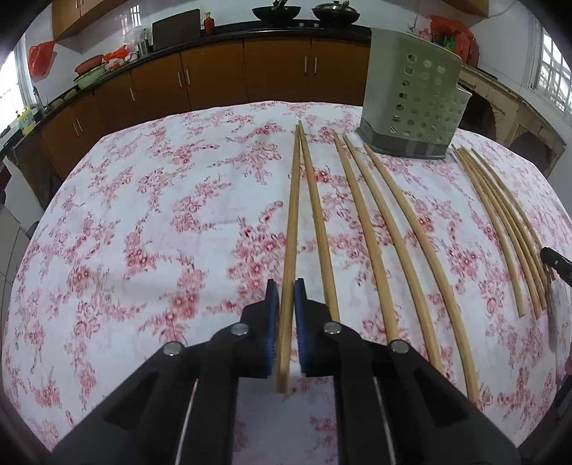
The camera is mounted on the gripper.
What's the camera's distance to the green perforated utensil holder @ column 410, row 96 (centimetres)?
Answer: 16.5 cm
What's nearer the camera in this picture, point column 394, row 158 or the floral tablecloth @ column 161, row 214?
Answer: the floral tablecloth @ column 161, row 214
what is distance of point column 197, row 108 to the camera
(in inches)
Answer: 46.3 in
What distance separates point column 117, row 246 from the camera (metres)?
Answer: 0.148 m
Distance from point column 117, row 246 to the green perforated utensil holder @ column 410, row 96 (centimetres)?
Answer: 31.2 cm
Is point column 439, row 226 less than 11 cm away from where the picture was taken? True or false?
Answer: false
